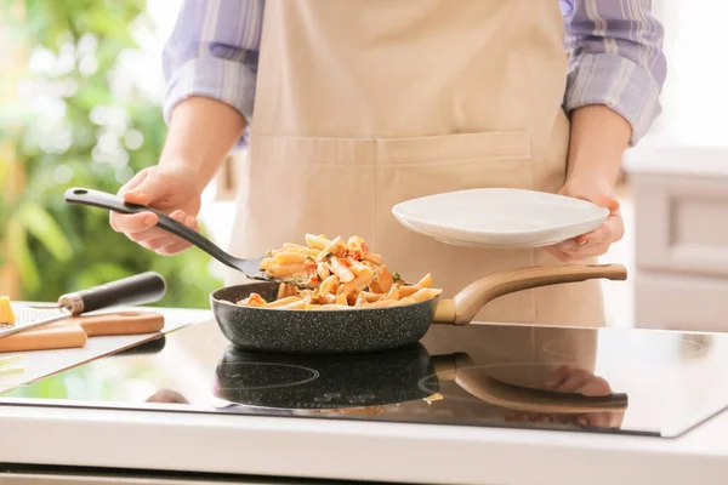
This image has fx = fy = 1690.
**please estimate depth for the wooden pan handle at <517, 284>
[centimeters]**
173.5cm

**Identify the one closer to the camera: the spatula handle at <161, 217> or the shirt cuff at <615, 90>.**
the spatula handle

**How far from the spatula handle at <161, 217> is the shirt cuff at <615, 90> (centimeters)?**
61.5cm

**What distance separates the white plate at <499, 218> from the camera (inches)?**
74.0in

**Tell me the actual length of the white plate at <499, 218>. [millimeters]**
232mm

